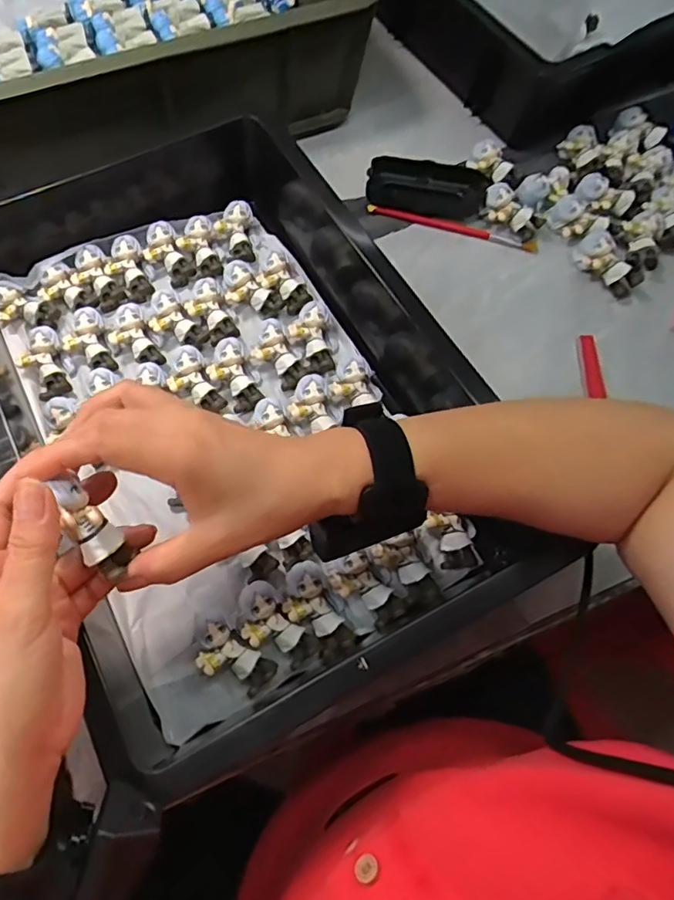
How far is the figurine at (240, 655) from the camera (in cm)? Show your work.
Edge pixels: (196, 632), (271, 682)
True size: about 5.9 cm
Apparent size = sqrt((271 - 196)^2 + (682 - 632)^2) = 90 px
Focal length: about 530 px
Depth = focal length * true size / apparent size = 530 * 5.9 / 90 = 34.7 cm
